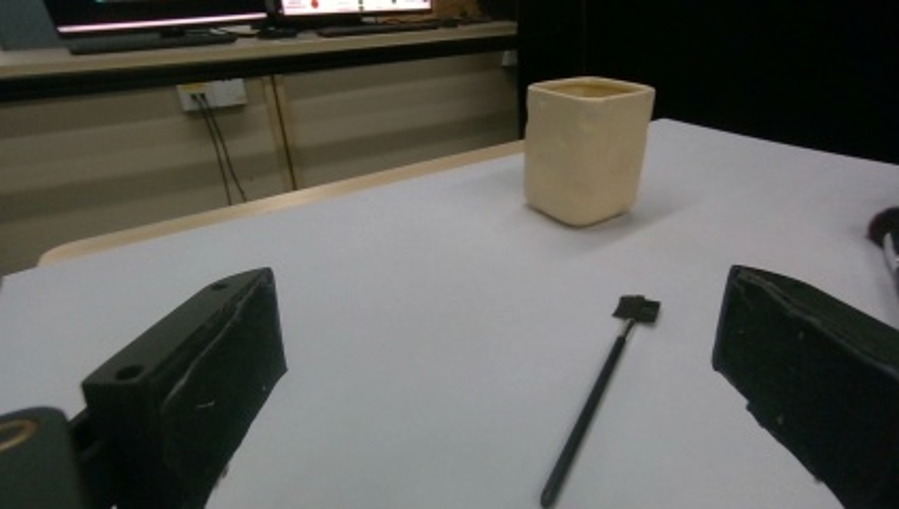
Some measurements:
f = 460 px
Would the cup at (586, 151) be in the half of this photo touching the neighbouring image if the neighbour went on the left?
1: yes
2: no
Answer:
2
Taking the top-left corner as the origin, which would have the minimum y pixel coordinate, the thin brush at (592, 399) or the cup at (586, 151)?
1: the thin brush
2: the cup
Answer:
2
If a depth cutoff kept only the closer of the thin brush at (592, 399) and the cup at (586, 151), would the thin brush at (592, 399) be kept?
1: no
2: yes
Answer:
2
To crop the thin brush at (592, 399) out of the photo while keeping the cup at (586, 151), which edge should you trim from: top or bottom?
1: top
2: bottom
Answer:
2
